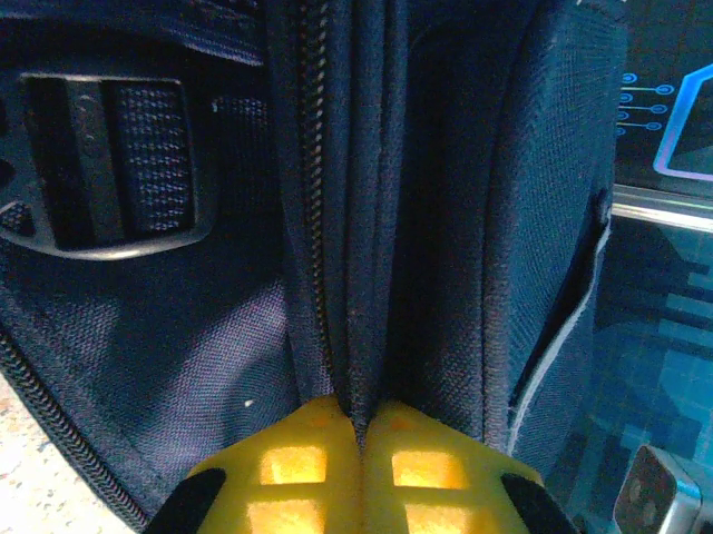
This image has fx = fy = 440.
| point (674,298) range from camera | 0.677m |
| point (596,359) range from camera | 0.699m |
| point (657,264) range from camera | 0.700m |
